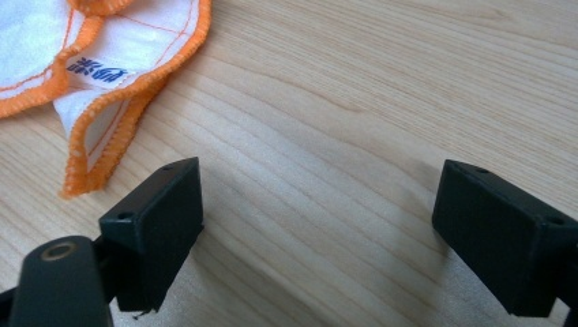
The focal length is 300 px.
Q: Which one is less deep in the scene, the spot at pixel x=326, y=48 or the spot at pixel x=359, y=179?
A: spot at pixel x=359, y=179
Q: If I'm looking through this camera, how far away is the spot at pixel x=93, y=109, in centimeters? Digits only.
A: 9.4
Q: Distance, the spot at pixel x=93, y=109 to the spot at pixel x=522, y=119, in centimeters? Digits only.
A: 16.0
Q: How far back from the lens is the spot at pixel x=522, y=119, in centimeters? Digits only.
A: 12.0
